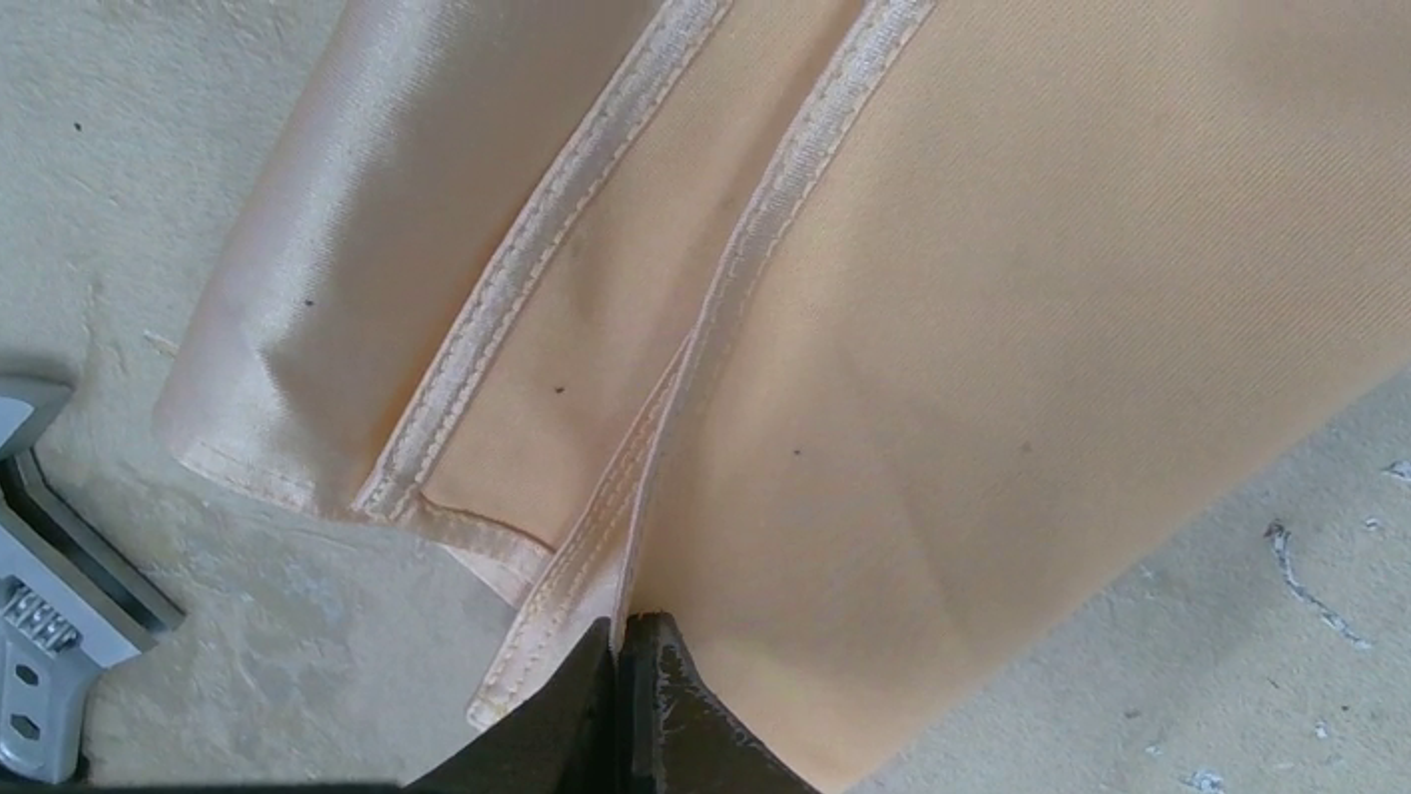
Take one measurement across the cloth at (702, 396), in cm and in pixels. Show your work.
Real size ~ 19.4 cm
Opposite edges: (162, 396), (1356, 396)
Apparent size = 1356 - 162 = 1194 px
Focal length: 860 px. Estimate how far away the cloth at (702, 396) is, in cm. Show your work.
Distance from the camera = focal length * real size / apparent size = 860 * 19.4 / 1194 = 14.0 cm
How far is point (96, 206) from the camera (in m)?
0.16
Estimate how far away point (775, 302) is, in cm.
13.4
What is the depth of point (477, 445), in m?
0.15
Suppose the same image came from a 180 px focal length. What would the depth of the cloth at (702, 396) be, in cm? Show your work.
Distance from the camera = focal length * real size / apparent size = 180 * 19.4 / 1194 = 2.9 cm
